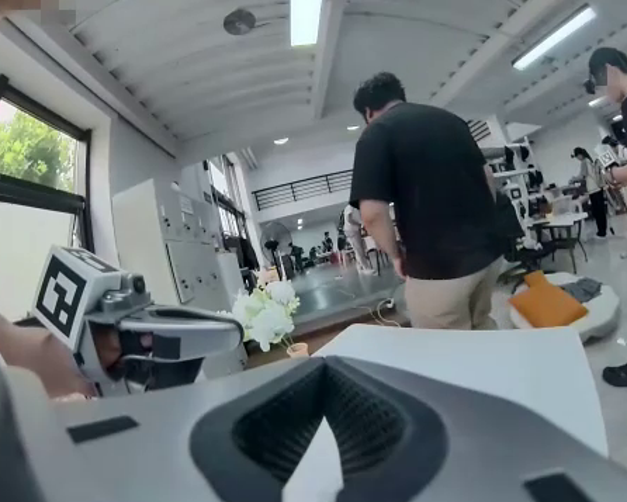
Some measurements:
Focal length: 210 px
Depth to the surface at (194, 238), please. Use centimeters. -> 172.4 centimeters.
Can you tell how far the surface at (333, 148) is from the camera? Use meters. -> 4.384 meters.
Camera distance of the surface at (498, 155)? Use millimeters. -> 2387 millimeters.
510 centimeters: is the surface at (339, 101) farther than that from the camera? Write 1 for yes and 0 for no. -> 0
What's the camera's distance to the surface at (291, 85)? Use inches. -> 80.1 inches.
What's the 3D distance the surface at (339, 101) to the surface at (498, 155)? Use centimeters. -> 248.3 centimeters.
